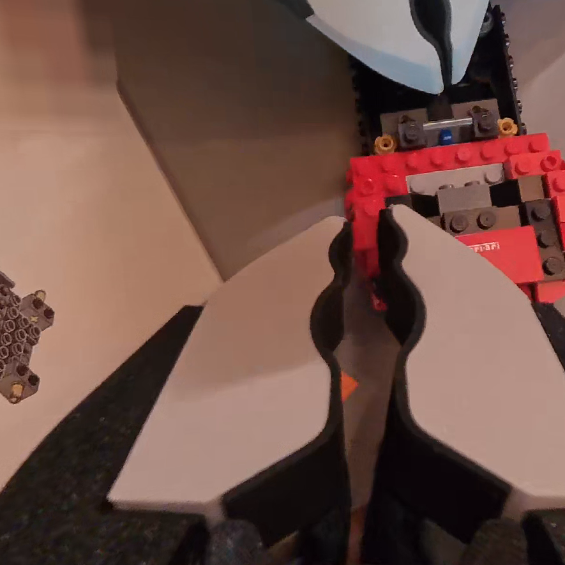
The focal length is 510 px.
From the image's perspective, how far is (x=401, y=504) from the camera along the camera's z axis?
16.2 cm

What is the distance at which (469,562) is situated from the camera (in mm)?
55

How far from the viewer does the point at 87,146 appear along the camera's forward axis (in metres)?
0.189

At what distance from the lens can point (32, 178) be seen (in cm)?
19.1

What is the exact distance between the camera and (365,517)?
0.164 meters

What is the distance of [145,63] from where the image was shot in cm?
19.0
